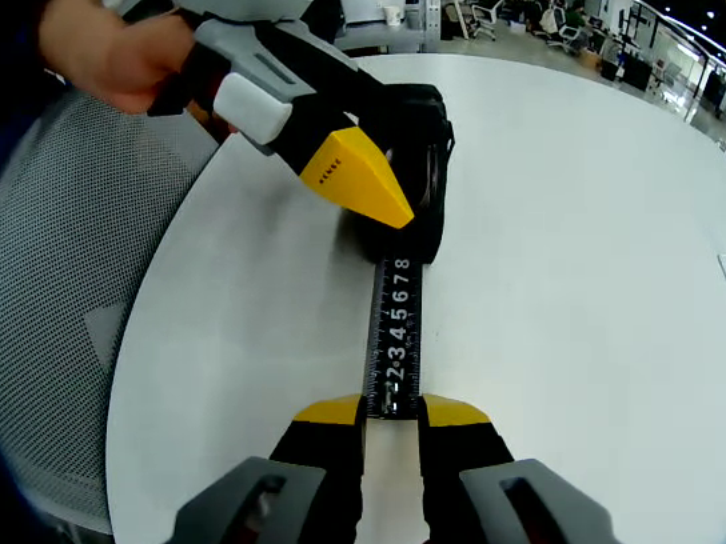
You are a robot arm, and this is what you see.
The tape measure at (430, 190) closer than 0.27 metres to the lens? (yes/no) Yes.
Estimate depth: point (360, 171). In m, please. Roughly 0.104 metres.
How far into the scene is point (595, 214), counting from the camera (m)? Roughly 0.165 metres.
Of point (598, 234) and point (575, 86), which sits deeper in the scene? Point (575, 86).
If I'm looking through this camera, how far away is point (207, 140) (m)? Roughly 0.283 metres.
